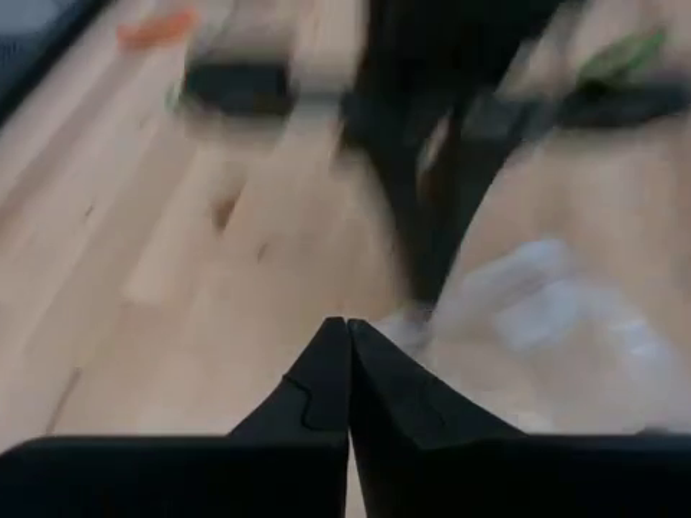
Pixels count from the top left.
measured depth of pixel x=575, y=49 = 362 mm
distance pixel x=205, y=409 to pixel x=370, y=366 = 171 mm
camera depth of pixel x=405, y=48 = 167 mm
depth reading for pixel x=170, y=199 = 304 mm
